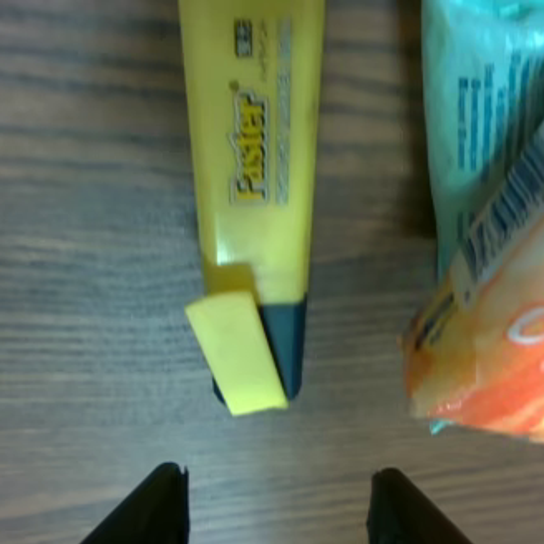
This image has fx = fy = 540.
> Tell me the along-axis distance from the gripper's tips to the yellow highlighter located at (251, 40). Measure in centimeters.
~2.8 centimeters
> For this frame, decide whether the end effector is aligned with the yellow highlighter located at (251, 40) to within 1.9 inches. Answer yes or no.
No
